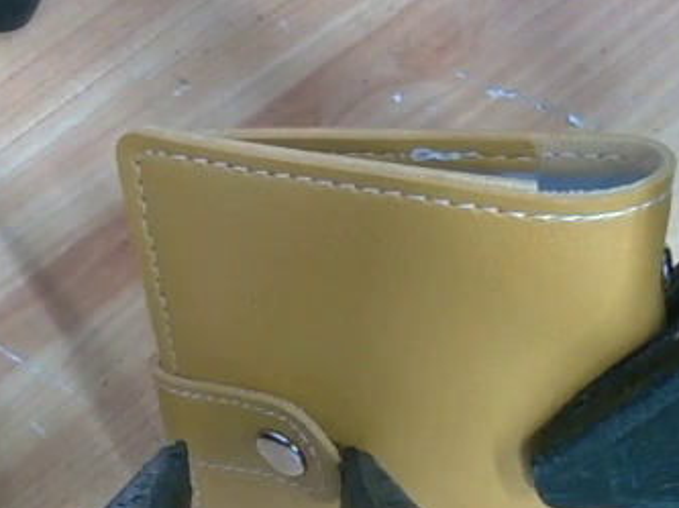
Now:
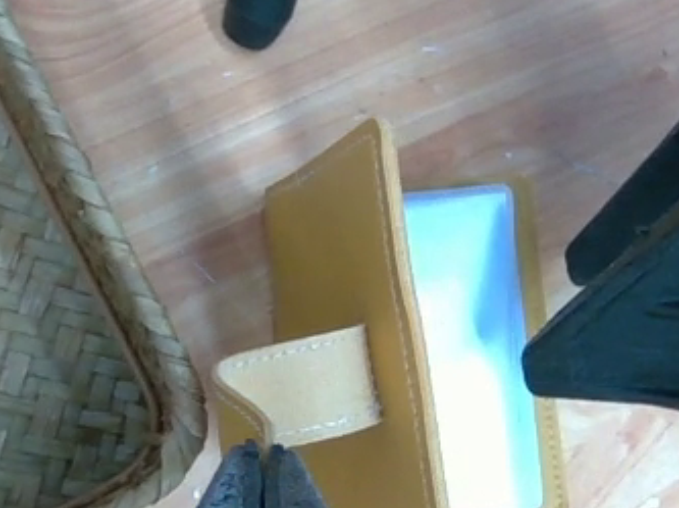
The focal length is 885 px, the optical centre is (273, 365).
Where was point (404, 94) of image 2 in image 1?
[239, 44]
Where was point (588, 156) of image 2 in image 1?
[506, 74]
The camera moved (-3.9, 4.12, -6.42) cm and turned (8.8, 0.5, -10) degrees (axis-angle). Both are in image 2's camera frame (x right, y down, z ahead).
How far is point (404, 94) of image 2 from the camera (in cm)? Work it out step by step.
In image 1: (239, 44)
Lens distortion: small
Corrected for the turn = (239, 44) rotated by (-8.8, -0.5, 10) degrees = (275, 189)
Shift in x = 275 - 404 = -129 px
Pixels from centre = 275 - 273 = 2 px
Depth = (focal length * move right - pixels from centre * move ahead) / shift = (885 * (-3.9) - 2 * (-6.42)) / (-129) = (-3451.5 - (-12.84)) / (-129) = -3438.66 / (-129) = 26.7 cm
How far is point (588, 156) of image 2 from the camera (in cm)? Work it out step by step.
In image 1: (506, 74)
Lens distortion: small
Corrected for the turn = (506, 74) rotated by (-8.8, -0.5, 10) degrees = (524, 260)
Shift in y = 260 - 156 = 104 px
Pixels from centre = 260 - 365 = -105 px
Depth = (focal length * move down - pixels from centre * move ahead) / shift = (885 * 4.12 - (-105) * (-6.42)) / 104 = (3646.2 - 674.1) / 104 = 2972.1 / 104 = 28.6 cm
